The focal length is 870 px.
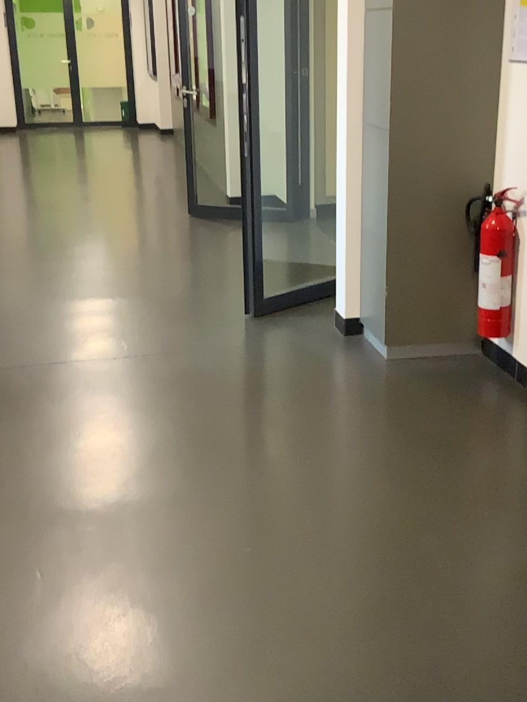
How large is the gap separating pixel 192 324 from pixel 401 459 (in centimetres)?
177

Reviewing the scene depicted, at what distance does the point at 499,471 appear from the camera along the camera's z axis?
3.10m

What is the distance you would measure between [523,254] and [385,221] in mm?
663

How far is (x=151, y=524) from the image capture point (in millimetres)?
2825

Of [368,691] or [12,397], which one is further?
[12,397]

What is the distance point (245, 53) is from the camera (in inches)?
172

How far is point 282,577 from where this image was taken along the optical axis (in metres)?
2.54

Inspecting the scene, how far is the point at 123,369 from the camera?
13.3ft

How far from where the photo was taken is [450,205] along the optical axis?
12.8ft

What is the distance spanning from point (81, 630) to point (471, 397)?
2.00 metres

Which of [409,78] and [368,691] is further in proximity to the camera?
[409,78]

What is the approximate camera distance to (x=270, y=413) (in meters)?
3.59

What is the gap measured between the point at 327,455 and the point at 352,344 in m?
1.21

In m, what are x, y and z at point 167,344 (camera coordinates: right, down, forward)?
(-0.47, -0.03, 4.35)

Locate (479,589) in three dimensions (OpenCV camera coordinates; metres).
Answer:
(0.60, 0.67, 2.46)

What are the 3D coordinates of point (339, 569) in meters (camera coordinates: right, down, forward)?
(0.22, 0.63, 2.58)

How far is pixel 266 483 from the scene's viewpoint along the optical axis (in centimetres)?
306

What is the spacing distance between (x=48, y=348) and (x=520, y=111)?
8.12 ft

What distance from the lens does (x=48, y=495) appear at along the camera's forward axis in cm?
301

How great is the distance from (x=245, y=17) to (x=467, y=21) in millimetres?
1194
